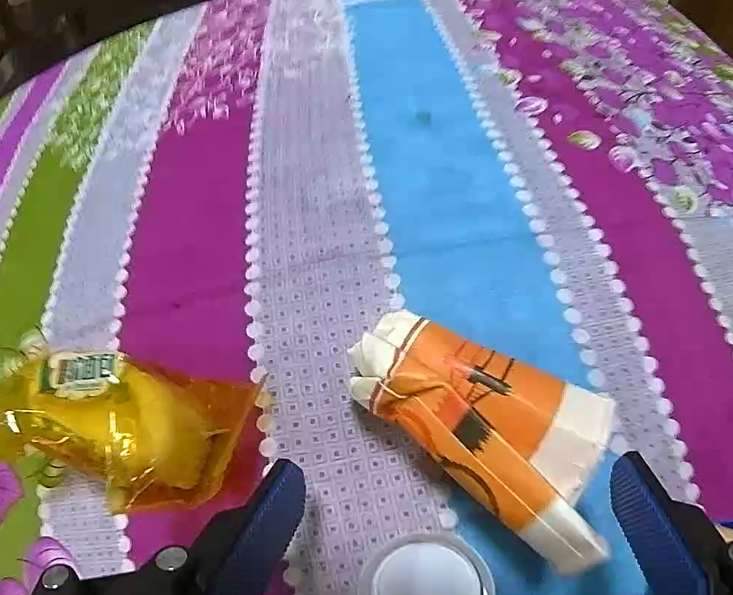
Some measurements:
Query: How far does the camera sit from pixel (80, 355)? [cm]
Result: 12.4 centimeters
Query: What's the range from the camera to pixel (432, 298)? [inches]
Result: 6.3 inches
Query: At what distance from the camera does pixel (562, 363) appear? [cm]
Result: 14.4 centimeters
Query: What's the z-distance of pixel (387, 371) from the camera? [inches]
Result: 5.0 inches
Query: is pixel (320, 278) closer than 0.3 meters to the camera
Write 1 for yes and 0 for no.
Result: 1
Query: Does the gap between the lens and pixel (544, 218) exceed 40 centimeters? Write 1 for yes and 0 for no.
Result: 0
